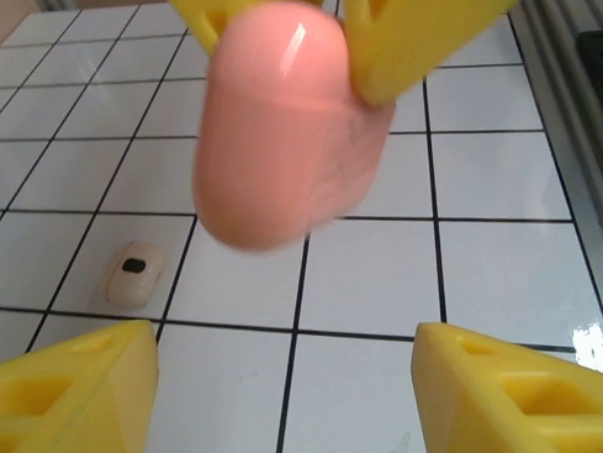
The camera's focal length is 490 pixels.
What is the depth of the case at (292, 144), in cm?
8.0
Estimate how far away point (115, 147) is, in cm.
51.2
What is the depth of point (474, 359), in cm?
7.4
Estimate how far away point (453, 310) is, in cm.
33.2
